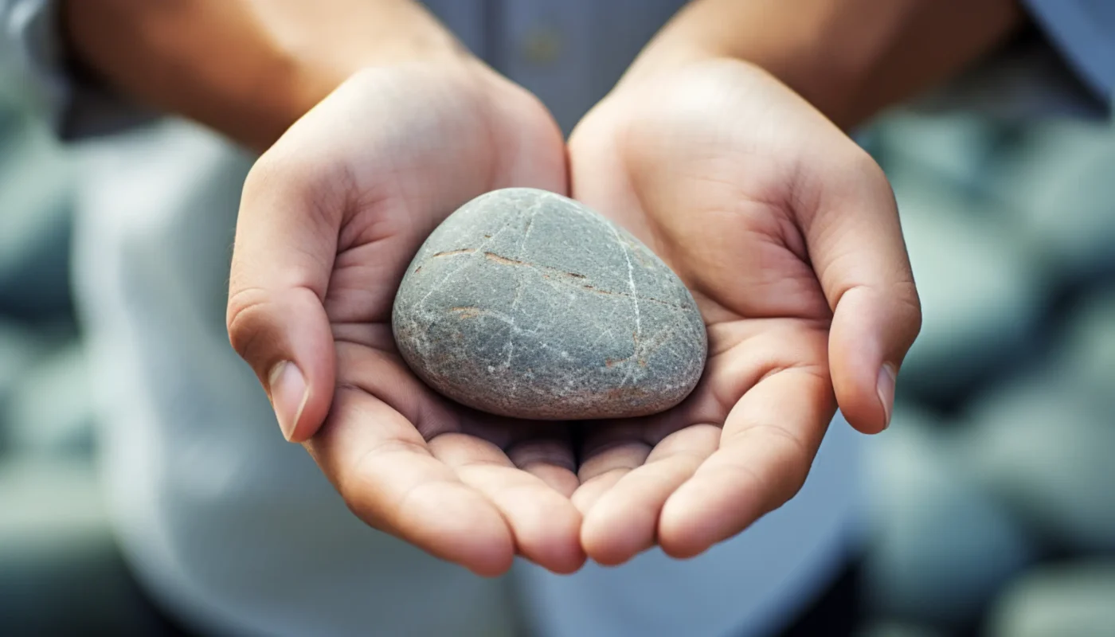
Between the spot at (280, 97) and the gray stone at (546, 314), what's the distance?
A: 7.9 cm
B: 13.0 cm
B
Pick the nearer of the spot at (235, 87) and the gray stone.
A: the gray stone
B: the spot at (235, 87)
A
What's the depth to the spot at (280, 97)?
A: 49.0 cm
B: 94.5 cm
A
